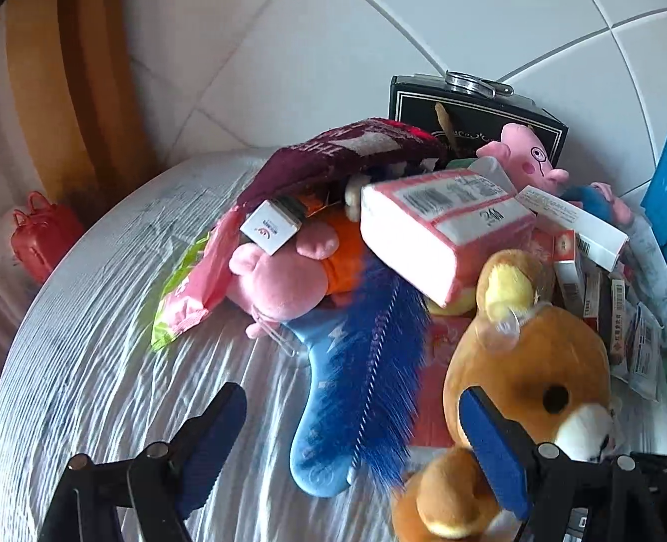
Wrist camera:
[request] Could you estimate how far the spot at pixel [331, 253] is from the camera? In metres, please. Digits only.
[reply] 0.258
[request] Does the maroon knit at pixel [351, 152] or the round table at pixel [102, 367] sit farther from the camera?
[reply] round table
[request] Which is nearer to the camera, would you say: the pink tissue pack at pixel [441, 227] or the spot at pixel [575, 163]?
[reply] pink tissue pack at pixel [441, 227]
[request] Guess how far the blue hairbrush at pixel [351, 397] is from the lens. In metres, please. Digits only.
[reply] 0.180
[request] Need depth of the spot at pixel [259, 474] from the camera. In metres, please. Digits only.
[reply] 0.195
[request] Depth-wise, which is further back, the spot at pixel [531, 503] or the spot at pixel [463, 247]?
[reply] spot at pixel [463, 247]
